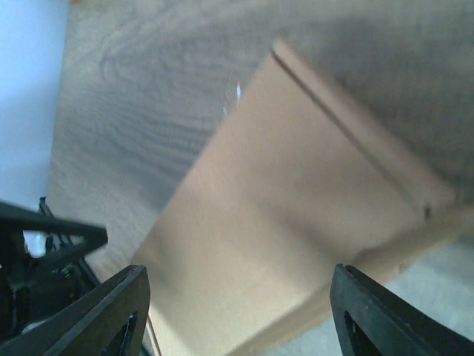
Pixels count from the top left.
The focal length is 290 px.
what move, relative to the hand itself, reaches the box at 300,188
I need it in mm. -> right: 23 mm; up: 20 mm; forward: 30 mm
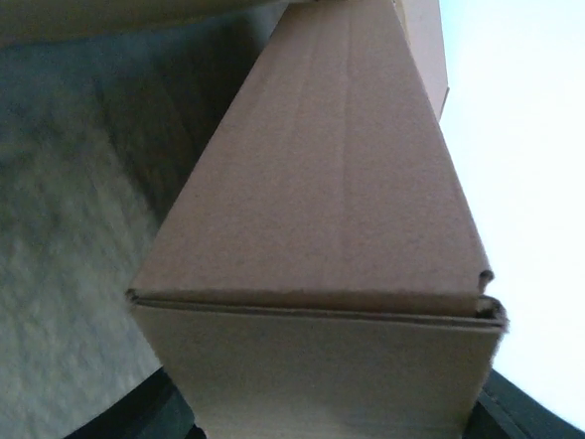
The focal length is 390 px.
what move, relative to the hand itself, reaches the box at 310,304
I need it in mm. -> left: 2 mm; up: 38 mm; back: 28 mm
